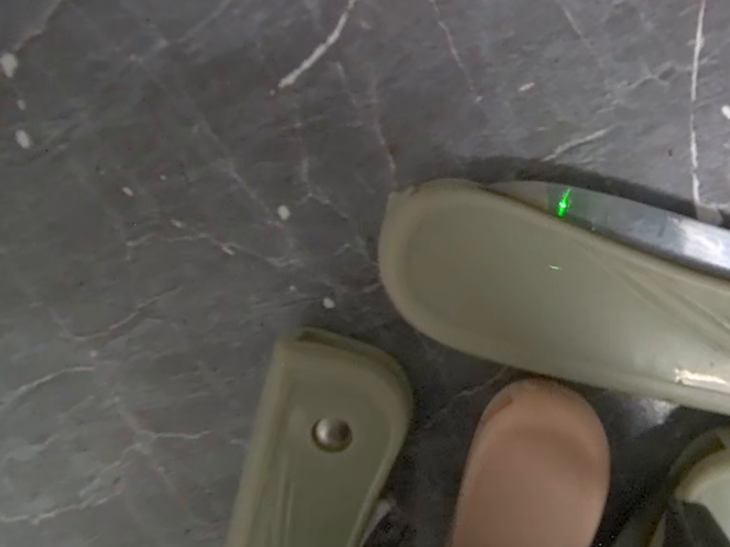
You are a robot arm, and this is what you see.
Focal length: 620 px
<question>Can you tell how far point (556, 186) is from the camera? Round it.</question>
<answer>9 cm</answer>
<question>Give me the depth of point (457, 131). Round it.</question>
<answer>9 cm</answer>
<question>Please report the distance between the lens and the olive green knife located at (672, 318). Round it.</question>
<answer>8 cm</answer>
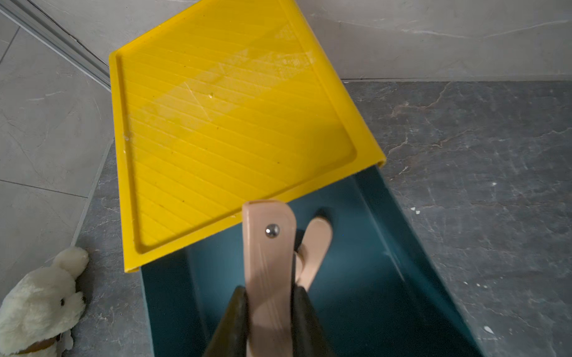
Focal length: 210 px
<question>Can you tell how far the open drawer located at (389, 264) is from the camera? Round it.</question>
<answer>17 cm</answer>
<question>Give me the depth of the pink knife located at (266, 248). Round it.</question>
<answer>8 cm</answer>
<question>Please report the distance between the lens and point (420, 48). Round it.</question>
<answer>34 cm</answer>
